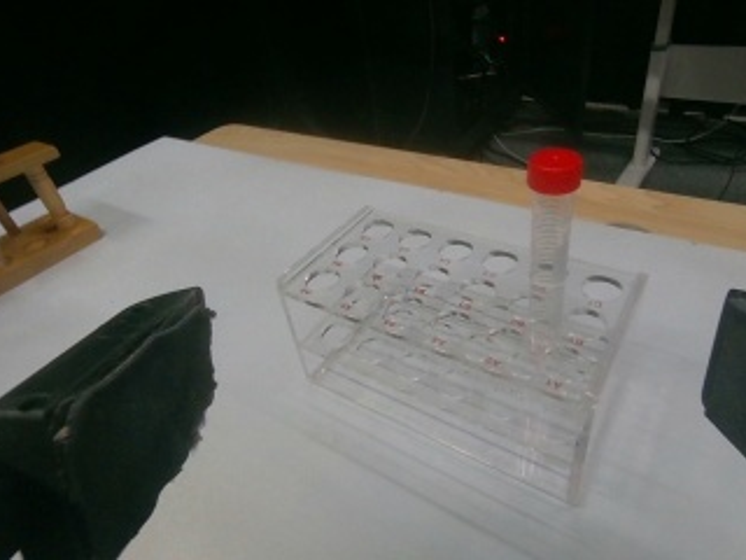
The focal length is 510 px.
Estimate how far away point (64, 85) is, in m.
1.11
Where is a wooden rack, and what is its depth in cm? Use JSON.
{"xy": [36, 243], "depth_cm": 42.7}
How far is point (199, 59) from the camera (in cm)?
141.9
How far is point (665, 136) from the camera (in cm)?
180.6
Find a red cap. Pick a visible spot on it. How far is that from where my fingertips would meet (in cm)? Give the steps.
Where the fingertips would meet: pixel (445, 308), depth ≈ 11.2 cm
Red cap: pixel (556, 171), depth ≈ 19.2 cm
Ahead = object depth − fingertip depth = 19.2 − 11.2 = 8.0 cm
Right of the fingertips ≈ 4.9 cm
Down from the fingertips ≈ -4.7 cm
Total distance = √(ahead² + right² + down²) = √(8.0² + 4.9² + (-4.7)²) = 10.5 cm
